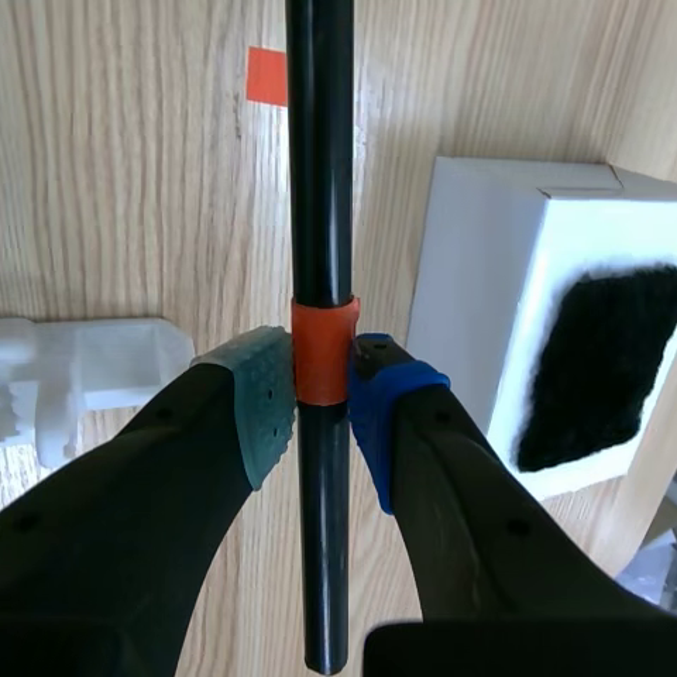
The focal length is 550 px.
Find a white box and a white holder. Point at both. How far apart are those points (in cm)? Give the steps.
White box: at (515, 229), depth ≈ 20.3 cm
White holder: at (30, 377), depth ≈ 19.3 cm
Difference in the image plane ≈ 18.2 cm
Depth difference = 20.3 − 19.3 = 1.0 cm
Distance = √(difference in the image plane² + depth difference²) = √(18.2² + 1.0²) = 18.2 cm
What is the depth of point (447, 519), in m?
0.070
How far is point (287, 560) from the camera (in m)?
0.338
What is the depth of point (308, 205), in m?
0.101
